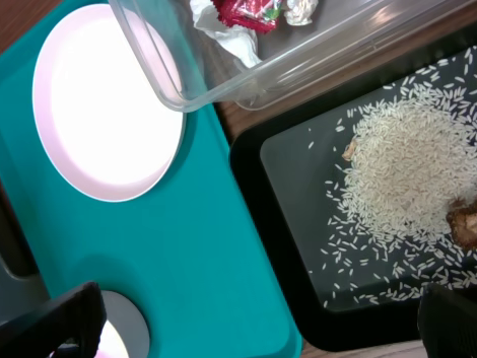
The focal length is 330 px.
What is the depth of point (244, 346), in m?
0.333
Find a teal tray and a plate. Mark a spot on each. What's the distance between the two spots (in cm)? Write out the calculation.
Teal tray: at (166, 246), depth ~ 34.5 cm
Plate: at (111, 131), depth ~ 33.9 cm
Gap across the image ~ 13.3 cm
Depth gap = 34.5 - 33.9 = 0.6 cm
Total distance = sqrt(gap across the image**2 + depth gap**2) = sqrt(13.3**2 + 0.6**2) = 13.3 cm
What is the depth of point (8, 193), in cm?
40.1
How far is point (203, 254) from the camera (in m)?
0.331
